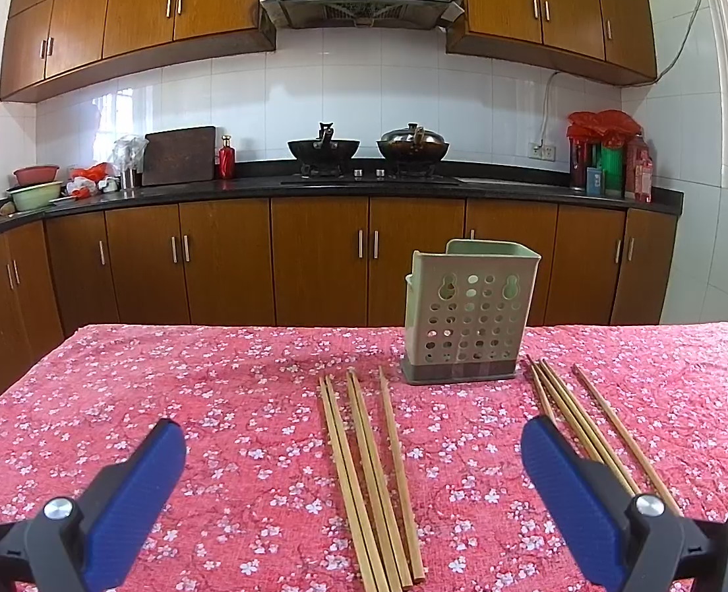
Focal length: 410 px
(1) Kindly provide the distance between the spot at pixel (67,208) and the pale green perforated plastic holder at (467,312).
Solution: 1.85 metres.
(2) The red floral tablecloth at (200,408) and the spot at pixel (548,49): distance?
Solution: 2.03 metres.
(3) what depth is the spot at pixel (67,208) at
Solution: 1.46 metres.
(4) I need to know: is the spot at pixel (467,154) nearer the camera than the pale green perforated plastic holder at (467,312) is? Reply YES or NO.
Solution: NO.
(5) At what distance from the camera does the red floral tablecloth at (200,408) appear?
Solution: 0.36 metres.
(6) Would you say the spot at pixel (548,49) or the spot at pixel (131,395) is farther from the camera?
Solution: The spot at pixel (548,49).
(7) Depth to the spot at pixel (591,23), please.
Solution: 1.43 metres.
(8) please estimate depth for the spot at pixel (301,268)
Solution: 1.58 metres.
